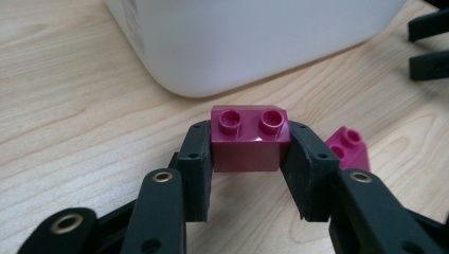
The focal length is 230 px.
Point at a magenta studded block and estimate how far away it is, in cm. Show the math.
Position in the image: (250, 128)
Opposite edges: (211, 139), (290, 137)
Apparent size = sqrt((290 - 211)^2 + (139 - 137)^2) = 79 px
Real size: about 3.1 cm
Distance from the camera = focal length * real size / apparent size = 230 * 3.1 / 79 = 9.0 cm
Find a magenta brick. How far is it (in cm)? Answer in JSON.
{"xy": [345, 142], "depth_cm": 11.9}
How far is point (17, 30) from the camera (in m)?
0.17
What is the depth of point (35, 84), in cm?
14.5
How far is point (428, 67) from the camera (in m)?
0.20
